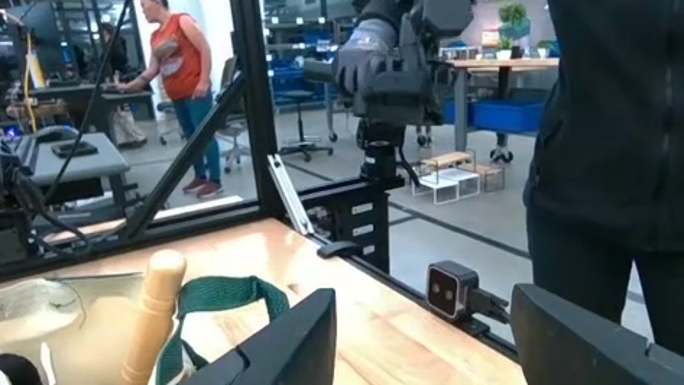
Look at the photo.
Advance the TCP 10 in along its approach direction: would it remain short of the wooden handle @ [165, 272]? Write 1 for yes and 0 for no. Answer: 0
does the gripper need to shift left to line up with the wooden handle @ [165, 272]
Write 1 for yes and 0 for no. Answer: 1
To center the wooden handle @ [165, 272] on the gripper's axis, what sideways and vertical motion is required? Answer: left 4.3 in, then down 1.7 in
